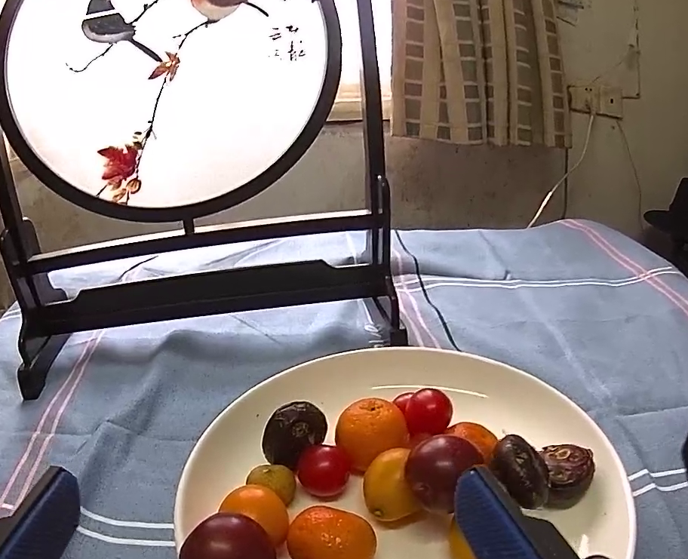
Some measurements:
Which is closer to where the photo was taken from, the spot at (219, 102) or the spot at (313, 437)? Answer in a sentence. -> That's the spot at (313, 437).
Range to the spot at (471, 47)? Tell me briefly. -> Roughly 0.843 m from the viewpoint.
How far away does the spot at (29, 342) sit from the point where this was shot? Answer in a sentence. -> It's about 0.355 m away.
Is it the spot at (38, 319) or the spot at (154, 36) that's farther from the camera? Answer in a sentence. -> That's the spot at (38, 319).
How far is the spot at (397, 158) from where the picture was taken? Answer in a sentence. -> It's 1.094 m away.
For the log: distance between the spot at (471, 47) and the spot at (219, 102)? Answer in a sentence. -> I get 0.692 m.
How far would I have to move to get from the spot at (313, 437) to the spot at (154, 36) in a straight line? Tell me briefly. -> ~0.329 m
